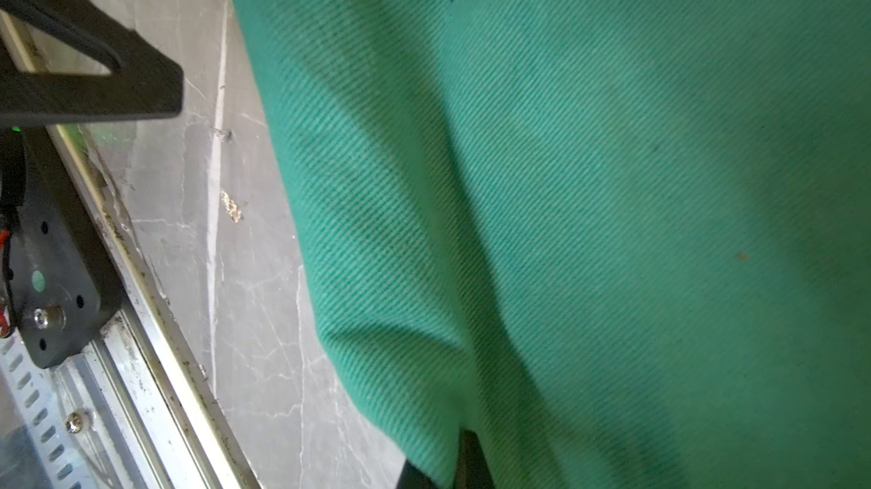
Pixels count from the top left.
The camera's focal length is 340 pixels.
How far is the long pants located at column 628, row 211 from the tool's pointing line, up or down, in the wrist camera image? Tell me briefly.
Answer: Should be 55 mm up.
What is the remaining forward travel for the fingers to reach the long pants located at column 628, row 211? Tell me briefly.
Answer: Roughly 26 mm ahead of the tips.
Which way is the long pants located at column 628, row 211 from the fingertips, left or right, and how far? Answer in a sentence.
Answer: It's 52 mm right.
